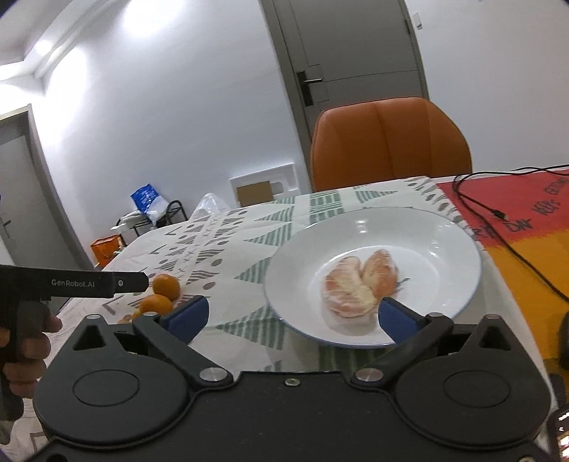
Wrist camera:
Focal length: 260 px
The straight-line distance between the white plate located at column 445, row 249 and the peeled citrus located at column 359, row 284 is 98 mm.
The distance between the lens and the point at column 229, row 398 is 48 mm.
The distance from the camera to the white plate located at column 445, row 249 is 236 mm.
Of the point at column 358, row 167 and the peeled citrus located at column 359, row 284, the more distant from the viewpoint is the point at column 358, row 167.
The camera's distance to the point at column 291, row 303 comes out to 235 mm.
